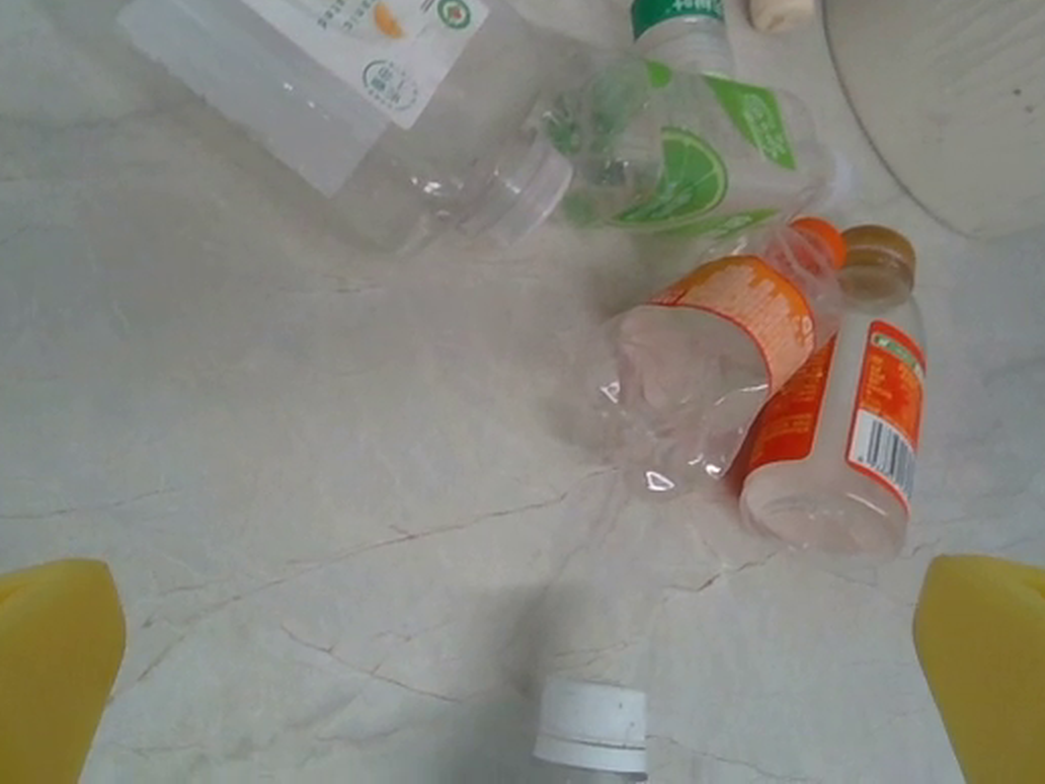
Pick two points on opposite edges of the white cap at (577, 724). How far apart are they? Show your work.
Actual size: about 3.0 cm
Opposite edges: (537, 719), (645, 733)
Size in the image = sqrt((645 - 537)^2 + (733 - 719)^2) = 109 px
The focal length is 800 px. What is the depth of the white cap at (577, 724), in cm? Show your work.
Depth = focal length * actual size / size in the image = 800 * 3.0 / 109 = 22.0 cm
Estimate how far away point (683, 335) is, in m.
0.269
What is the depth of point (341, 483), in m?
0.238
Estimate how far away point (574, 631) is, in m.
0.264
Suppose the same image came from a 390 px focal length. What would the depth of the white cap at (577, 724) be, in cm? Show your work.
Depth = focal length * actual size / size in the image = 390 * 3.0 / 109 = 10.7 cm
